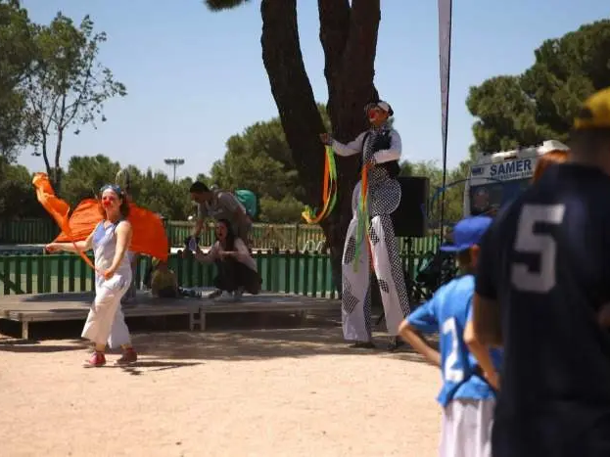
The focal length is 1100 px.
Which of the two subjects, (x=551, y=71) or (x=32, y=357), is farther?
(x=551, y=71)

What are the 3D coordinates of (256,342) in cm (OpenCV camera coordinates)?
(-53, 123, 1180)

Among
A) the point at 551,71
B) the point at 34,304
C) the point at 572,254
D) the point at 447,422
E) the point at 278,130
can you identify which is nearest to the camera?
the point at 572,254

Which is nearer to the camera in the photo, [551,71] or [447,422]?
[447,422]

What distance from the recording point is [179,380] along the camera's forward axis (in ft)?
29.5

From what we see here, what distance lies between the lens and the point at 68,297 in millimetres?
13964

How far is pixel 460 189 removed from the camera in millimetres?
57064

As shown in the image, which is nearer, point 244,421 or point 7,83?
point 244,421

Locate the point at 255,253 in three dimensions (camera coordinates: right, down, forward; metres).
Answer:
(-0.80, 0.41, 17.61)

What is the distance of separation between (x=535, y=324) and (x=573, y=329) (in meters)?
0.10

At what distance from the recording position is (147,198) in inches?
1988

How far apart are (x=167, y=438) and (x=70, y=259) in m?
9.47

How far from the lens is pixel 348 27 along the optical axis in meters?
15.2

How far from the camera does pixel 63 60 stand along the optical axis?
159 feet

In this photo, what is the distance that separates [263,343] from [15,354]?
261 cm

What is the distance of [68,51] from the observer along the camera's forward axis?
48549 mm

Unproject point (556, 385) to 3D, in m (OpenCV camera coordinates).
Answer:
(0.55, 0.34, 2.37)

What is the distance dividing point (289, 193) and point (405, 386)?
4453 centimetres

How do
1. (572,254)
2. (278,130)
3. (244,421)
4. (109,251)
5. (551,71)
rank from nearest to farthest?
(572,254)
(244,421)
(109,251)
(551,71)
(278,130)

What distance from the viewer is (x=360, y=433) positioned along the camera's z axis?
6.94 meters

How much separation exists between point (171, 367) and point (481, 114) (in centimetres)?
3648

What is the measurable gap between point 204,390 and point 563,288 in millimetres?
6338

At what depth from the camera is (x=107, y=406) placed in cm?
777
